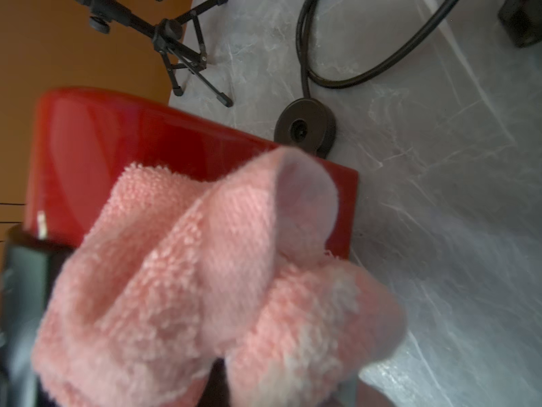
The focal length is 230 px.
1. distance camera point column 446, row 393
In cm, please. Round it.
16 cm
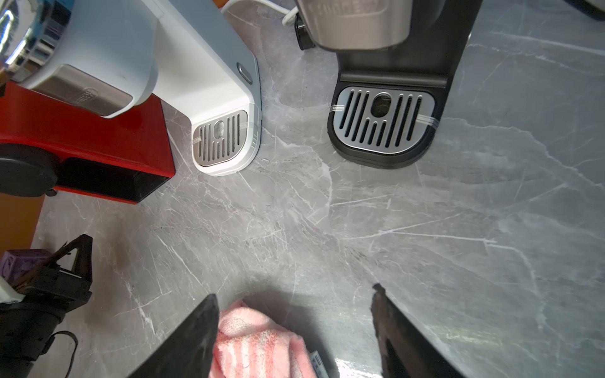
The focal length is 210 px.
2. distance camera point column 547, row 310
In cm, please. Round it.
17 cm
